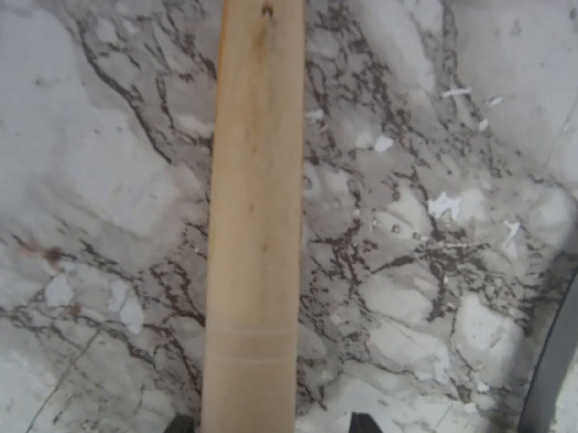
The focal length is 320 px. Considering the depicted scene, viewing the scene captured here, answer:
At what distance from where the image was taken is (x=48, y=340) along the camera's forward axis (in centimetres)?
8.1

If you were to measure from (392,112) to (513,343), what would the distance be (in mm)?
86

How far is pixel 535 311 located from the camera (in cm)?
11.8

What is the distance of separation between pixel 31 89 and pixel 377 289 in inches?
4.31

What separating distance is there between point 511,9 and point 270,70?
0.278 ft

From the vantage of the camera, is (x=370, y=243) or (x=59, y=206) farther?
(x=370, y=243)

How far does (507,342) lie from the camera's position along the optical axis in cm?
11.5

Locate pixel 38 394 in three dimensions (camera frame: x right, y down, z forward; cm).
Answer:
(-7.0, 4.6, 8.0)

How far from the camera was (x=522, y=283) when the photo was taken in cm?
11.6

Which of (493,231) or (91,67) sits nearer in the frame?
(91,67)

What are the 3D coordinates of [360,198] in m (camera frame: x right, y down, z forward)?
(0.021, -0.005, 0.101)

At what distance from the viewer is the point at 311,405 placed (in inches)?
3.89

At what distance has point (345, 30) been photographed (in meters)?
0.099

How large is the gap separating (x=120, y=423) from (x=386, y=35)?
132 millimetres

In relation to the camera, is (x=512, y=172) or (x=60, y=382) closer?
(x=60, y=382)

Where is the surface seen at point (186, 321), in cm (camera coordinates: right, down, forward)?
(-3.0, 2.9, 8.9)

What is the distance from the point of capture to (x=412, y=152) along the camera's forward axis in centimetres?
10.5

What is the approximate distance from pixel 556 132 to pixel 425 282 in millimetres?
64

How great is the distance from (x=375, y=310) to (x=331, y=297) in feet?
0.051

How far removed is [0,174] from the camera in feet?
0.256

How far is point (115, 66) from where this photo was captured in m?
0.084
